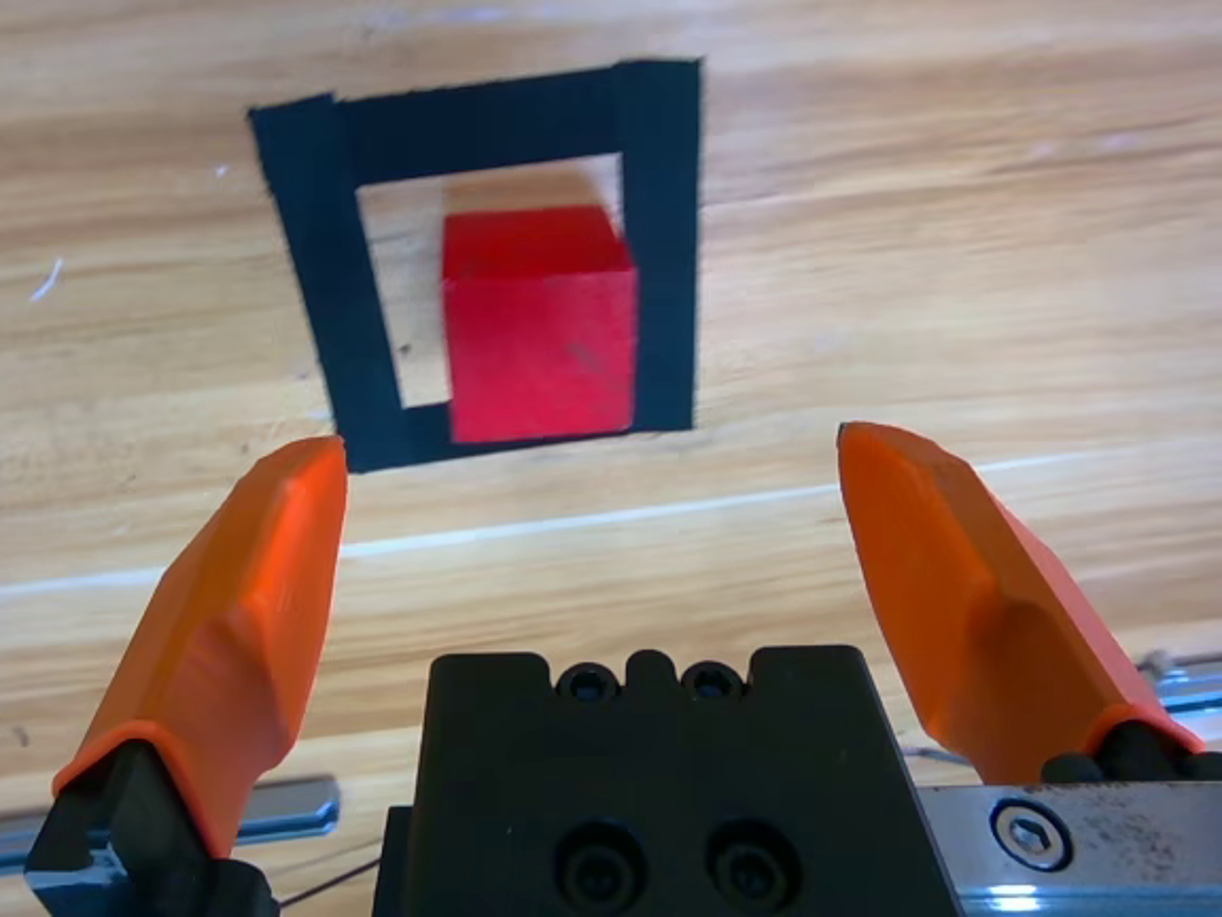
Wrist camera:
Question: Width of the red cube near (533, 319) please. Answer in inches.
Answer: Something like 1.5 in.

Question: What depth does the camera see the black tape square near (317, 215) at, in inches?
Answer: It's roughly 7.8 in from the lens.

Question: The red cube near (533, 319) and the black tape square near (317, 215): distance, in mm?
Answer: 65 mm

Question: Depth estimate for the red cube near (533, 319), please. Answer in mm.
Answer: I'd estimate 173 mm.

